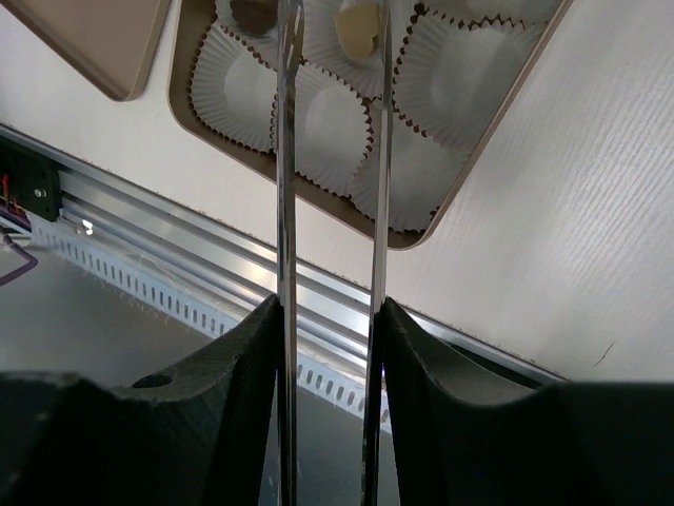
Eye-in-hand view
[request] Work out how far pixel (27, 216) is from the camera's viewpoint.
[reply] Somewhere near 47.2 centimetres.
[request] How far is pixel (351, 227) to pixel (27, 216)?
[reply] approx 43.7 centimetres
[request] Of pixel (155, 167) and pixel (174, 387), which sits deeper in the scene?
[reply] The farther one is pixel (155, 167).
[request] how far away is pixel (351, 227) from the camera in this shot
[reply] I'd say 23.7 centimetres.
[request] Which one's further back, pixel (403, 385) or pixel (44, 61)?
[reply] Pixel (44, 61) is farther.
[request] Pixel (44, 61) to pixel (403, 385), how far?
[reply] I get 44.1 centimetres.
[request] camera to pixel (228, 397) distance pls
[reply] Maybe 6.9 centimetres.
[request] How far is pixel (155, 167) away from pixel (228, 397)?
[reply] Roughly 34.0 centimetres.
